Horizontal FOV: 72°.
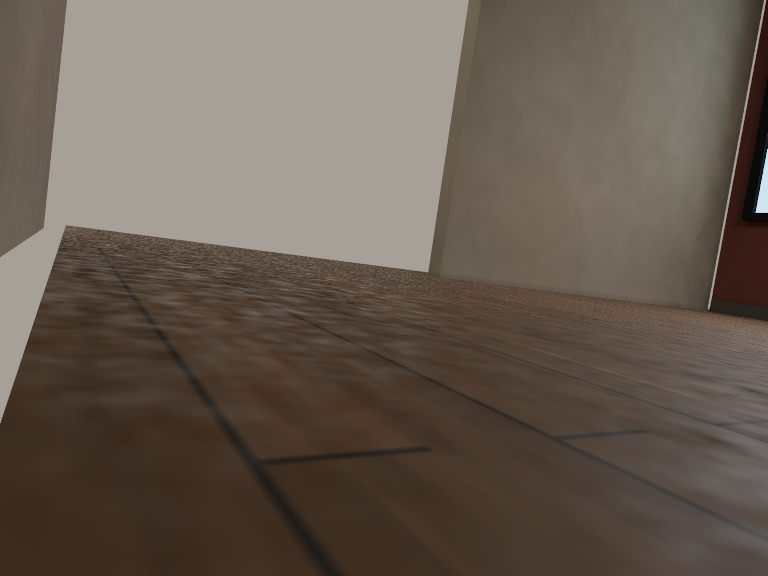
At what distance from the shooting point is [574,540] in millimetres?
212

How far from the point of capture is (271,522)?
0.193m

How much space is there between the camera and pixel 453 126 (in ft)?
11.919

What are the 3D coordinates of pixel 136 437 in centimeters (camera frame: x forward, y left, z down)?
(25.1, 11.7, 7.1)

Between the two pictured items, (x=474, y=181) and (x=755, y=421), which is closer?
(x=755, y=421)

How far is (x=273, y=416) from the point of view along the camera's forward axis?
12.15 inches

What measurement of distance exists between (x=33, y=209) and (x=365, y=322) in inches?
54.74

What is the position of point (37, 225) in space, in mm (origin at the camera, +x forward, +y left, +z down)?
(1926, 1259, -227)

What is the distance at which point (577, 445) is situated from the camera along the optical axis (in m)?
0.337

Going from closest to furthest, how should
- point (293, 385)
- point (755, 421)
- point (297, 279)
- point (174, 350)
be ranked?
point (293, 385) < point (174, 350) < point (755, 421) < point (297, 279)

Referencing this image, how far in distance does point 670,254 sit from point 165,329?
527.7cm

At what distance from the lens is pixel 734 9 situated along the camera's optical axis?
494.7 centimetres

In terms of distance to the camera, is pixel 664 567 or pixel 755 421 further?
pixel 755 421

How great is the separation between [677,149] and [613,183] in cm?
91.8

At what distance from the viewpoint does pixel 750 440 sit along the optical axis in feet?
1.352

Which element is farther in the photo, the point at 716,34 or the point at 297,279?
the point at 716,34

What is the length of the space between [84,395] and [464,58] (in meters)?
3.742

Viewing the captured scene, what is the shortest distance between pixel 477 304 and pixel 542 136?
2840mm

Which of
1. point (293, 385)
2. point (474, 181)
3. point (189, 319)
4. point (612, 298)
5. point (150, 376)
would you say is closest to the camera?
point (150, 376)

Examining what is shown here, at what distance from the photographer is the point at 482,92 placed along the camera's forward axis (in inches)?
141.70

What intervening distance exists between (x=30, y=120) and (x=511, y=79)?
320.0cm

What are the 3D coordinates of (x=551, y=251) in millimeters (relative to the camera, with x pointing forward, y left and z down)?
(4129, -1305, -284)

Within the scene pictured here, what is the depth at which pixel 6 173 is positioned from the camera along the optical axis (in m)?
0.900
